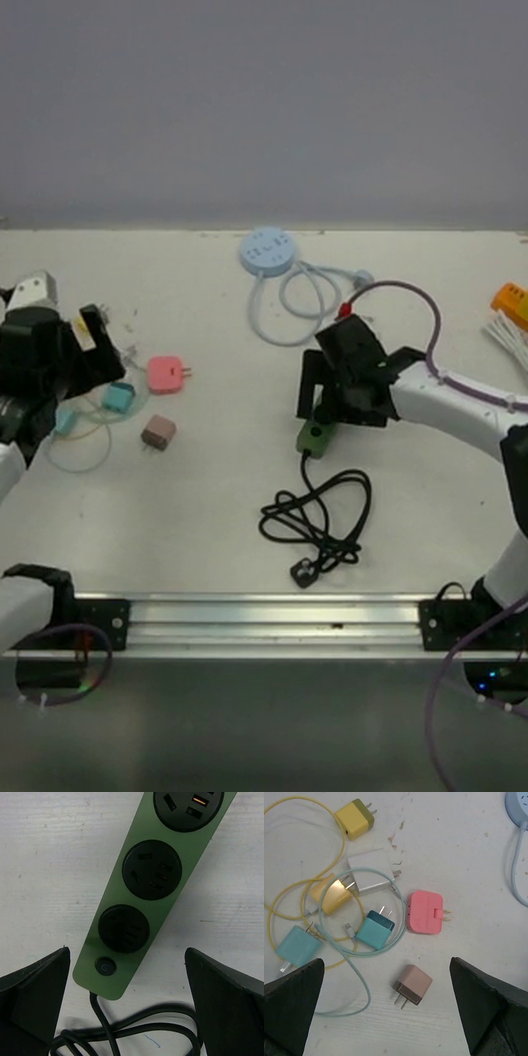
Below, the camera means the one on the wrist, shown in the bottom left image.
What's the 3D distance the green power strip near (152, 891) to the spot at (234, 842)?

approximately 6.5 centimeters

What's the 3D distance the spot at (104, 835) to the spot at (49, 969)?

approximately 10.3 centimeters

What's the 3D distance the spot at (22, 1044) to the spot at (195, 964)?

approximately 9.6 centimeters

